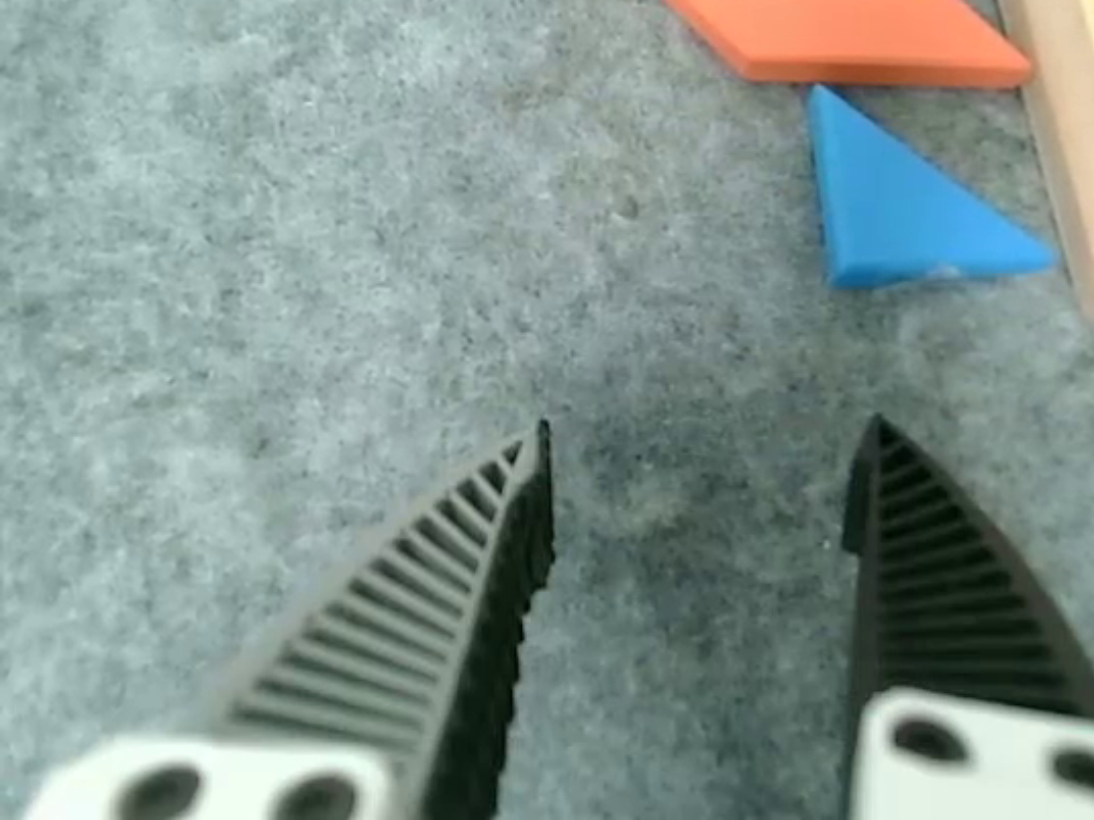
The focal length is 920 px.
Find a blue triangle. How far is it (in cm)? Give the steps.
Location: (899, 219)
Endpoints: (852, 286), (938, 167)
Size in pixels = √((938 - 852)² + (286 - 167)²) = 147 px
Actual size ≈ 2.4 cm
Depth = focal length × actual size / size in pixels = 920 × 2.4 / 147 = 15.0 cm
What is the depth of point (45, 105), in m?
0.165
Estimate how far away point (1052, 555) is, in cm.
14.4
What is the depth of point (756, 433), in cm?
14.9
